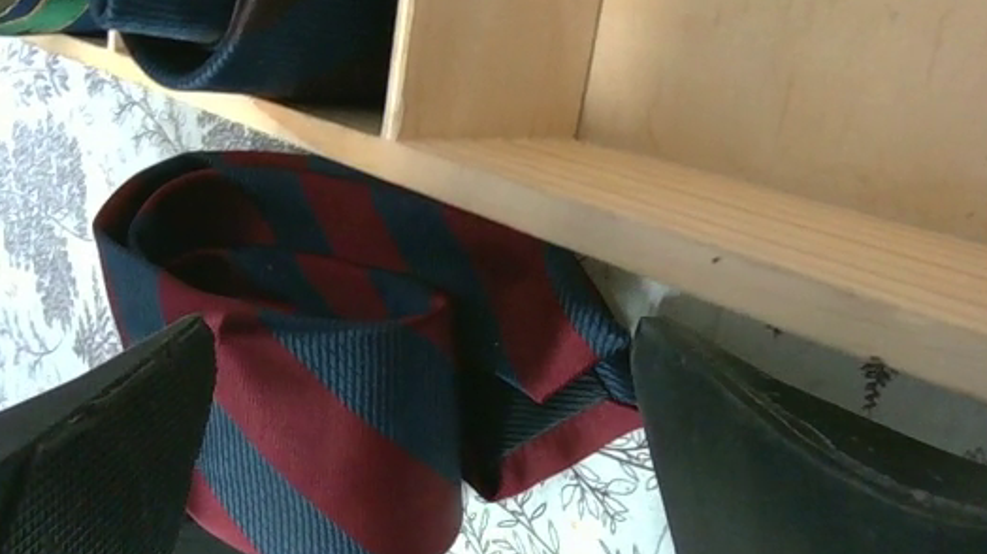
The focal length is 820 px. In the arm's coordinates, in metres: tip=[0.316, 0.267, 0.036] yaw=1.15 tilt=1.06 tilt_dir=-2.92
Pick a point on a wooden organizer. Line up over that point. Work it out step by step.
Wooden organizer: pixel (809, 65)
Where the gripper would land: (427, 333)
Gap right in the image ≈ 0.055 m
Gap up in the image ≈ 0.046 m
Image right, in the arm's axes = (cos(yaw), sin(yaw)) = (cos(1.15), sin(1.15)) = (0.408, 0.913)
Image up, in the arm's axes = (-sin(yaw), cos(yaw)) = (-0.913, 0.408)
Move = gap right × image right + gap up × image up = 0.055 × (0.408, 0.913) + 0.046 × (-0.913, 0.408) = (-0.020, 0.069) m
Target = tip + move = (0.316, 0.267) + (-0.020, 0.069) = (0.296, 0.336) m
Length of the move = √((-0.020)² + 0.069²) = 0.072 m
Lined up before the move (within 0.02 m)? 0.072 ≥ 0.02, so no
